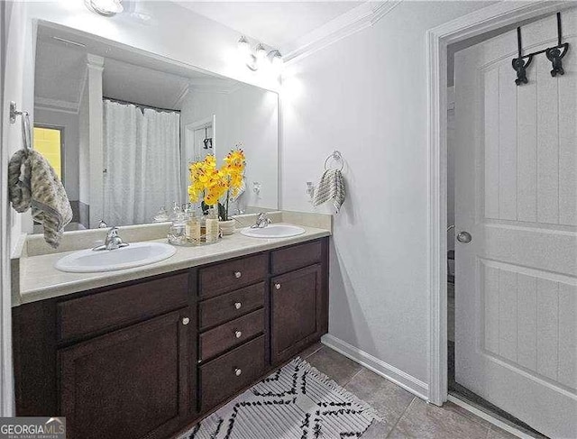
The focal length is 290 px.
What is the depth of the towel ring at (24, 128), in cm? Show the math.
Endpoints: (15, 102), (24, 149)
Actual size: about 16.0 cm
Apparent size = sqrt((24 - 15)^2 + (149 - 102)^2) = 48 px
Depth = focal length * actual size / apparent size = 290 * 16.0 / 48 = 96.7 cm
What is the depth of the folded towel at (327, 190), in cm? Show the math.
Endpoints: (336, 168), (336, 213)
Actual size: about 30.6 cm
Apparent size = 213 - 168 = 45 px
Depth = focal length * actual size / apparent size = 290 * 30.6 / 45 = 197.2 cm
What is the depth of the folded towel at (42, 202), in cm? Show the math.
Endpoints: (9, 160), (71, 221)
Actual size: about 26.3 cm
Apparent size = sqrt((71 - 9)^2 + (221 - 160)^2) = 87 px
Depth = focal length * actual size / apparent size = 290 * 26.3 / 87 = 87.7 cm
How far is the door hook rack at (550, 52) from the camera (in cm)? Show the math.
Endpoints: (556, 12), (556, 76)
Actual size: about 28.7 cm
Apparent size = 76 - 12 = 64 px
Depth = focal length * actual size / apparent size = 290 * 28.7 / 64 = 130.0 cm
